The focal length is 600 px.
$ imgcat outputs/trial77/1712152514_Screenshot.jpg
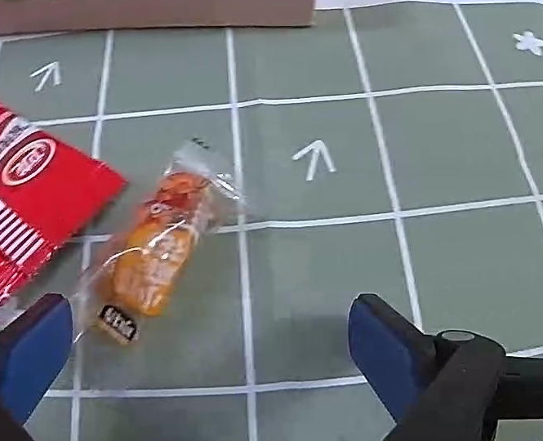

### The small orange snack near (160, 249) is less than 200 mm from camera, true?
yes

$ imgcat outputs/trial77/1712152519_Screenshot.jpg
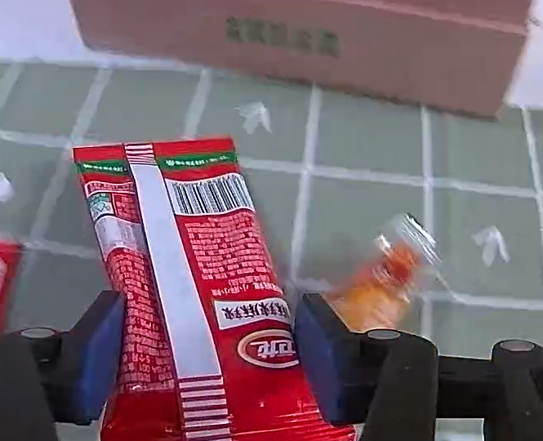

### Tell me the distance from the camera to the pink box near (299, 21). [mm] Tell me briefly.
Roughly 233 mm from the viewpoint.

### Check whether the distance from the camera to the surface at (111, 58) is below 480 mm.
yes

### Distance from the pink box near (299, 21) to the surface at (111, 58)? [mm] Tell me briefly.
Best guess: 95 mm.

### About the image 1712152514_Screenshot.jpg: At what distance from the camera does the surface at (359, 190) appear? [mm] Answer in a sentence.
It's about 190 mm away.

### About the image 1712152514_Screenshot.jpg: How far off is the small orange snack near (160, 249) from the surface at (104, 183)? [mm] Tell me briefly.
Somewhere around 41 mm.

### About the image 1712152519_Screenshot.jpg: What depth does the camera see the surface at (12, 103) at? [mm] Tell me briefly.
Somewhere near 258 mm.

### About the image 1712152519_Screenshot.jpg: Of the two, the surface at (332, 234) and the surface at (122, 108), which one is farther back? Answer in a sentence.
The surface at (122, 108) sits farther back.

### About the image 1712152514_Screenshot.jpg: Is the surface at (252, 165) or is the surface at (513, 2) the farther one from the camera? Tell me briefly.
The surface at (513, 2), I'd say.

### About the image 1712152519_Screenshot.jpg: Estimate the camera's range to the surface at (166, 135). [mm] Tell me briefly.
Close to 246 mm.

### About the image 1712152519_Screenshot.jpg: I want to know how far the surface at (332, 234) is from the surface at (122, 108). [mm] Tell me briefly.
Around 107 mm, point to point.

